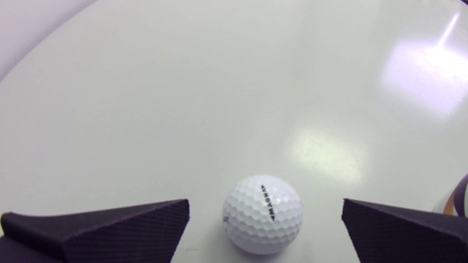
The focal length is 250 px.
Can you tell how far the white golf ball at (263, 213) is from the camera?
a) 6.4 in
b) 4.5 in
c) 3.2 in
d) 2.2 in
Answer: b)
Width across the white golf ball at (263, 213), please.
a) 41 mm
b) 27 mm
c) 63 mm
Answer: a)
